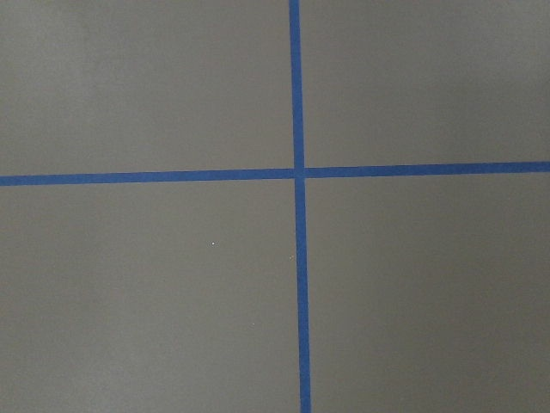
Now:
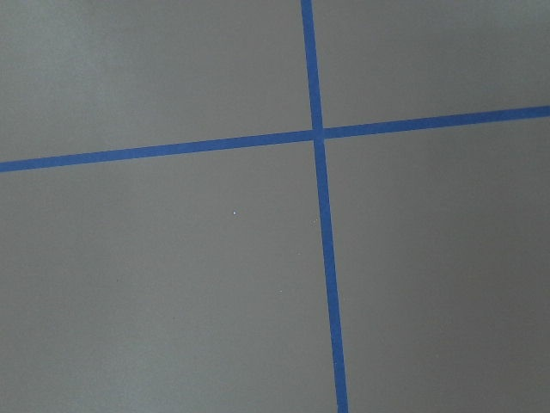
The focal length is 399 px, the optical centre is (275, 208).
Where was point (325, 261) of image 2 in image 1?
[298, 296]
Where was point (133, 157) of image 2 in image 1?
[118, 181]
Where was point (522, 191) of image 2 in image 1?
[491, 242]
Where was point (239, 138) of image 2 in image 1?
[222, 171]
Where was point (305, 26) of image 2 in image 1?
[294, 67]
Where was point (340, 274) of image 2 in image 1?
[312, 310]
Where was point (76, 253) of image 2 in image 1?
[54, 272]
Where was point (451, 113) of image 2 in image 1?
[428, 162]
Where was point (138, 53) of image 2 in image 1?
[130, 81]
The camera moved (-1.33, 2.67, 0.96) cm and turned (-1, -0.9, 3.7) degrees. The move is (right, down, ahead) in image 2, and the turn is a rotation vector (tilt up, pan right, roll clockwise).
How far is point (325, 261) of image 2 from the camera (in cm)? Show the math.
In image 1: (298, 296)
Lens distortion: small
Without the rotation = (298, 296) rotated by (1, 0.9, -3.7) degrees = (310, 287)
Shift in y = 287 - 261 = 26 px
Pixels from centre = 287 - 208 = 79 px
Depth = (focal length · move down - pixels from centre · move ahead) / shift = (399 · 2.67 - 79 · 0.96) / 26 = (1065.33 - 75.84) / 26 = 989.49 / 26 = 38.1 cm
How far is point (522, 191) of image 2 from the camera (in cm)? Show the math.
In image 1: (491, 242)
Lens distortion: small
Without the rotation = (491, 242) rotated by (1, 0.9, -3.7) degrees = (500, 221)
Shift in y = 221 - 191 = 30 px
Pixels from centre = 221 - 208 = 13 px
Depth = (focal length · move down - pixels from centre · move ahead) / shift = (399 · 2.67 - 13 · 0.96) / 30 = (1065.33 - 12.48) / 30 = 1052.85 / 30 = 35.1 cm
